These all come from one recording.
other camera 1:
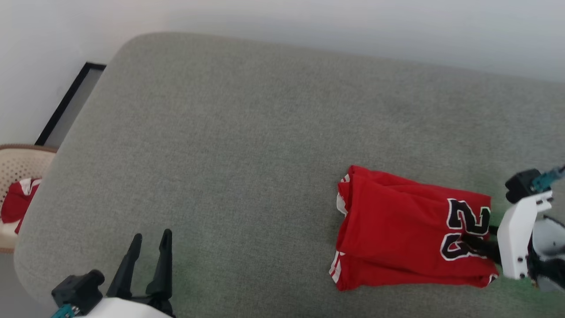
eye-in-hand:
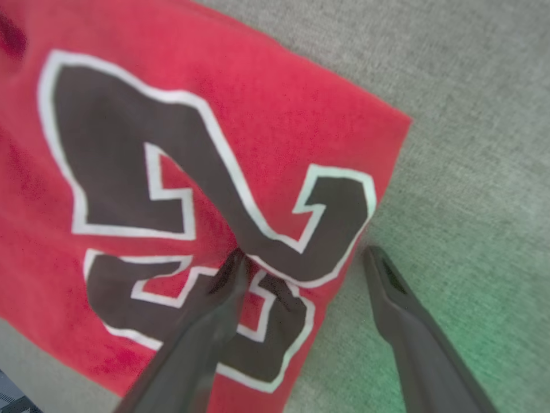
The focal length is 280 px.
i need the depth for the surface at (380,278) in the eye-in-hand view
~0.084 meters
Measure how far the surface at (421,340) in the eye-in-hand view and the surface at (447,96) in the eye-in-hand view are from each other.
~0.076 meters
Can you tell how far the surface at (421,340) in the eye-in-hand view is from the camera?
~0.066 meters
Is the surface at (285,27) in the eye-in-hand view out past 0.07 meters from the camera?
Yes
